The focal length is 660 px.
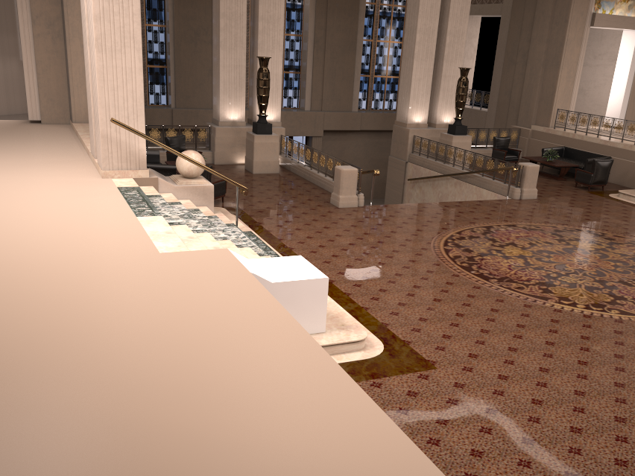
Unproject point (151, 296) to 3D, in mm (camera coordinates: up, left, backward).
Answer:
(-541, 1517, -6015)

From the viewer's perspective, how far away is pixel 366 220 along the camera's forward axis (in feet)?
42.6

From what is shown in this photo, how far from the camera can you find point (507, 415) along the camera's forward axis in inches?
243

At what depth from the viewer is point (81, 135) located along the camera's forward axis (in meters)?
14.1

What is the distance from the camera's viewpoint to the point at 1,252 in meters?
6.98

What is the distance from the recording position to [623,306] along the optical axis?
9.23 m

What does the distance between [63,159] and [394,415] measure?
855 cm

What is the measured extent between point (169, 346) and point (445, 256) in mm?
6854

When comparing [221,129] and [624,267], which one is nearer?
[624,267]

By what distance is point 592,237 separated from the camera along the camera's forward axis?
1283 centimetres

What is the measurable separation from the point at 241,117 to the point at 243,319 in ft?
43.0

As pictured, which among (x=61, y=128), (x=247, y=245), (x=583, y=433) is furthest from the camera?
(x=61, y=128)

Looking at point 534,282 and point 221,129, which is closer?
point 534,282

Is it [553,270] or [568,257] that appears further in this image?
[568,257]

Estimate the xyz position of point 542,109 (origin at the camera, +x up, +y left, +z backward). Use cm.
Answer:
(415, -732, -2171)

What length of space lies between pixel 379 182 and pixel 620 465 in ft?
76.7

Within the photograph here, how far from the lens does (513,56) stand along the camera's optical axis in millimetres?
22876

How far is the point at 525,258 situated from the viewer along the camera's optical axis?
36.8 feet

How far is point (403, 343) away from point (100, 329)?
3653 mm

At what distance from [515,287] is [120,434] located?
23.7ft

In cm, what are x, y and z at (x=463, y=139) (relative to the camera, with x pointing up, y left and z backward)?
(281, -420, -1916)

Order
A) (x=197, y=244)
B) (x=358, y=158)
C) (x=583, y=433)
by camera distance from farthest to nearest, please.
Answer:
1. (x=358, y=158)
2. (x=197, y=244)
3. (x=583, y=433)

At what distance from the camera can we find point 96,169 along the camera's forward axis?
11.4m
